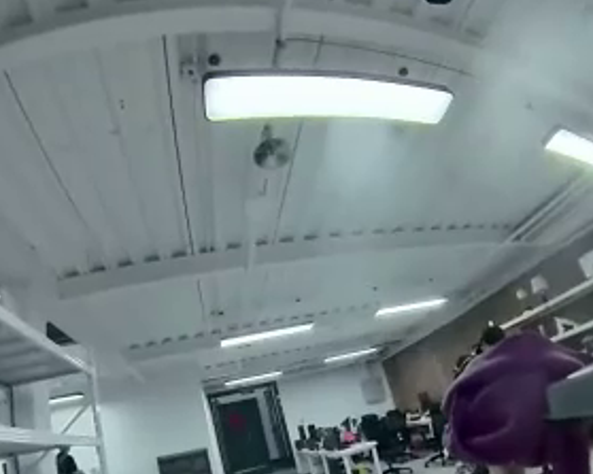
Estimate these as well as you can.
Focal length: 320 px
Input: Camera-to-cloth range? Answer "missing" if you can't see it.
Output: 0.6 feet
